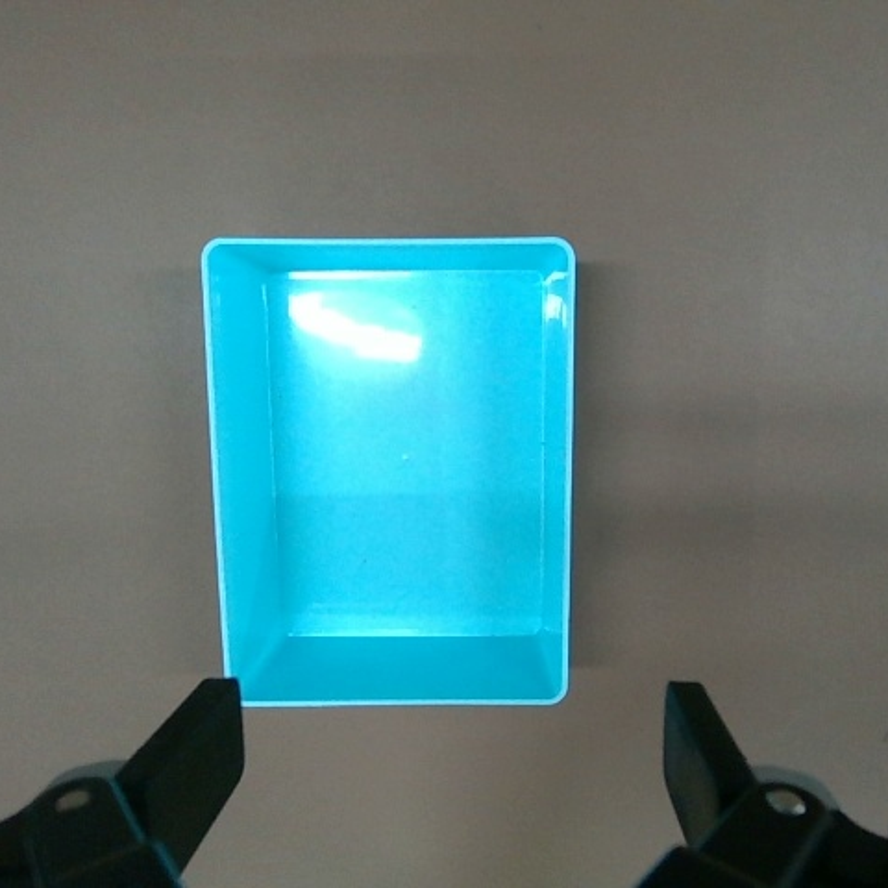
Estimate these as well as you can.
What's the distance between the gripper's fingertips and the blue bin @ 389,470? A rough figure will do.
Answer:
Right now, the blue bin @ 389,470 is 43 centimeters from the gripper tips.
